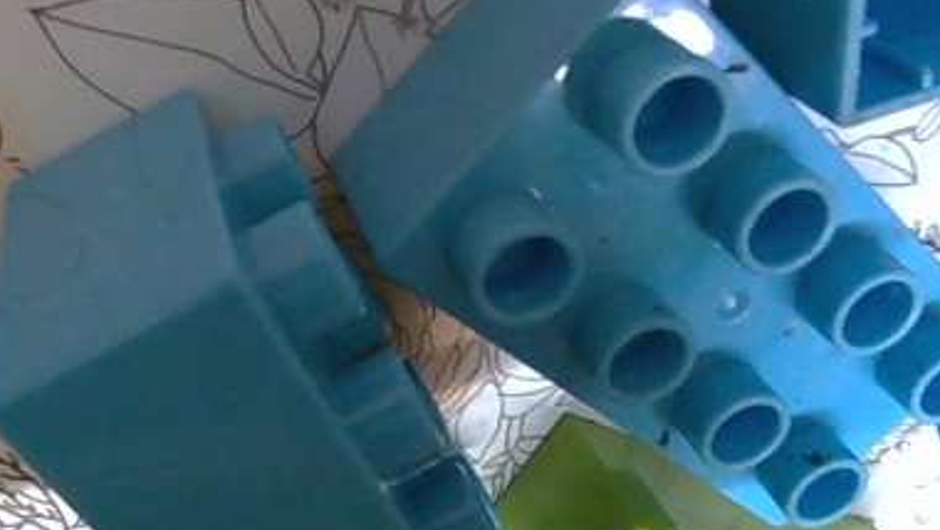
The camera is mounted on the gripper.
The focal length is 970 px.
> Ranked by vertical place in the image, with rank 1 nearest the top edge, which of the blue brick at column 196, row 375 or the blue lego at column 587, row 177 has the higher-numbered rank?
the blue brick
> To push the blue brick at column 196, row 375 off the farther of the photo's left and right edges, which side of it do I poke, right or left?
left
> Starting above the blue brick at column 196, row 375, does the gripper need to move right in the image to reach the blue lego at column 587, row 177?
yes
